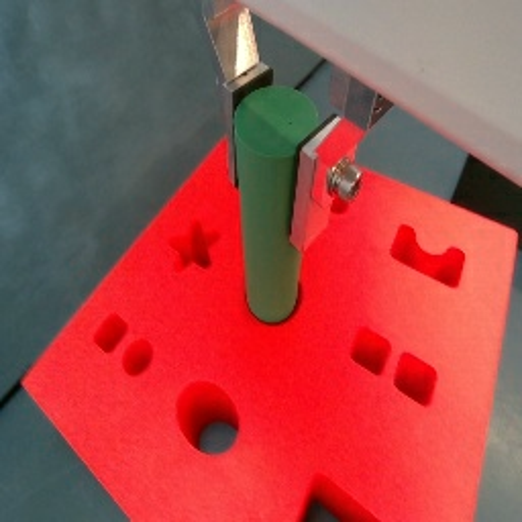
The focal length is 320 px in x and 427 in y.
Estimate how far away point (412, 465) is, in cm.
14.8
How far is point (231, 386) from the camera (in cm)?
17.6
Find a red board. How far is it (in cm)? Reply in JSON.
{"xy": [372, 400], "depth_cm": 16.5}
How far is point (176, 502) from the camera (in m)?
0.150
